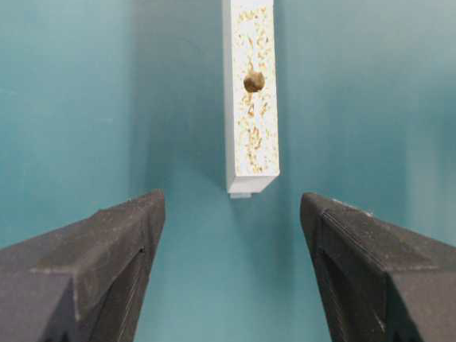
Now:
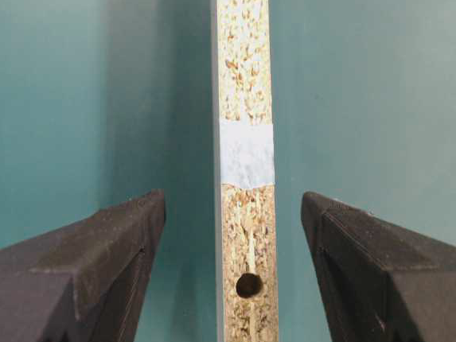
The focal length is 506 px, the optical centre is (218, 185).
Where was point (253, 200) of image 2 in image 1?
[256, 16]
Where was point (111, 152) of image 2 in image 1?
[138, 20]
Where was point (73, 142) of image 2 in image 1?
[106, 12]
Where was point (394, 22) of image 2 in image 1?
out of view
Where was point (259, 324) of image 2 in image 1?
[261, 109]
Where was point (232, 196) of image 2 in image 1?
[240, 12]
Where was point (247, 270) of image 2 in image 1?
[252, 68]
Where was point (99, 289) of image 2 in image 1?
on the gripper
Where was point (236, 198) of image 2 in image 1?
[243, 14]
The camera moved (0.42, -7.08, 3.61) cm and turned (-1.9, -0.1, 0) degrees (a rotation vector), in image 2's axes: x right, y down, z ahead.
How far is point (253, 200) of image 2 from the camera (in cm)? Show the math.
In image 1: (256, 16)
Lens distortion: small
Corrected for the turn = (256, 16) rotated by (1.9, 0.1, 0) degrees = (257, -3)
Shift in y = -3 - 200 = -203 px
Pixels from centre = -3 - 185 = -188 px
Depth = (focal length × move down - pixels from centre × move ahead) / shift = (506 × (-7.08) - (-188) × 3.61) / (-203) = (-3582.48 - (-678.68)) / (-203) = -2903.8 / (-203) = 14.3 cm
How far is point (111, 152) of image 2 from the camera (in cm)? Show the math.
In image 1: (138, 20)
Lens distortion: small
Corrected for the turn = (138, 20) rotated by (1.9, 0.1, 0) degrees = (138, 1)
Shift in y = 1 - 152 = -151 px
Pixels from centre = 1 - 185 = -184 px
Depth = (focal length × move down - pixels from centre × move ahead) / shift = (506 × (-7.08) - (-184) × 3.61) / (-151) = (-3582.48 - (-664.24)) / (-151) = -2918.24 / (-151) = 19.3 cm
